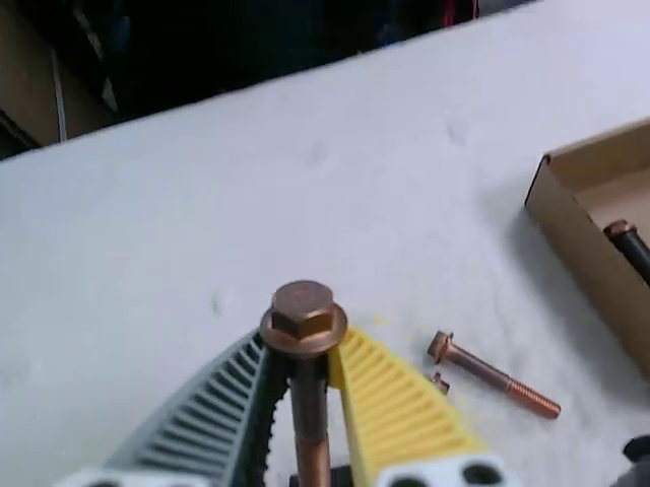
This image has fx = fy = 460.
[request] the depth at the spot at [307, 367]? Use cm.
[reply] 11.5
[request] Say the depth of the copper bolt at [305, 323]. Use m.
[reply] 0.111
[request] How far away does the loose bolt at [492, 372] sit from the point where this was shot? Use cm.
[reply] 25.7
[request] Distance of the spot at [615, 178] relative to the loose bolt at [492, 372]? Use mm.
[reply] 176
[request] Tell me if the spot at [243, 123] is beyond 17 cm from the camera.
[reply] Yep.
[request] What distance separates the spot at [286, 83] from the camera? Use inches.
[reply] 17.4
